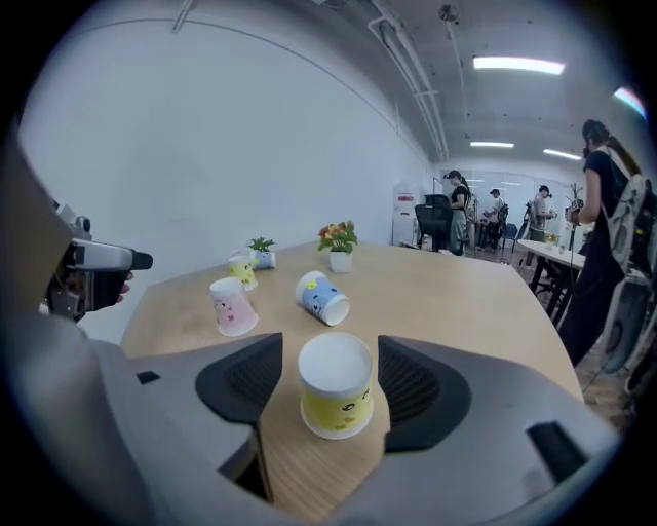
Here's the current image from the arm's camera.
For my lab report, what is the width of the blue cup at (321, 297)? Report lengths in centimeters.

6.1 centimeters.

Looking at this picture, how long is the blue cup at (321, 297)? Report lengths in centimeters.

10.3 centimeters.

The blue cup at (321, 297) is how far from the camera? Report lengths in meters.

0.245 meters.

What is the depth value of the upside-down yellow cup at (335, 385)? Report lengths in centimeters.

7.2 centimeters.

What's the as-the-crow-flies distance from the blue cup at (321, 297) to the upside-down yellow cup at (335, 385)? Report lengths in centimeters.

17.4 centimeters.

